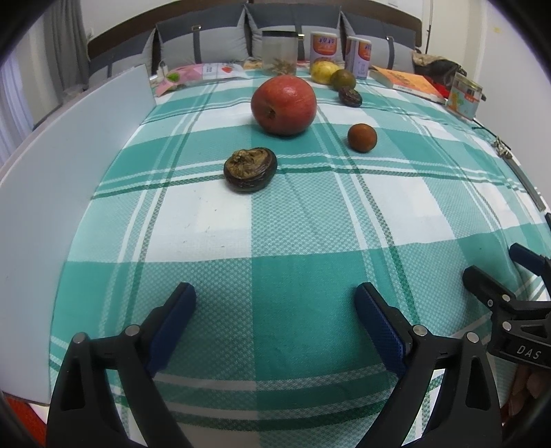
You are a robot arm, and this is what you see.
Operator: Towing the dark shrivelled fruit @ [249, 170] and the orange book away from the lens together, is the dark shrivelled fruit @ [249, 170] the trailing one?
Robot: yes
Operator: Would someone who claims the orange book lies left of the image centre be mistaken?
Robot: yes
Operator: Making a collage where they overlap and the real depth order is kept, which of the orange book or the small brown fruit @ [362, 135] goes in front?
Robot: the small brown fruit
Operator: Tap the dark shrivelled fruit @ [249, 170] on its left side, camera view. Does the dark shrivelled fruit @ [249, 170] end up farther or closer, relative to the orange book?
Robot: closer
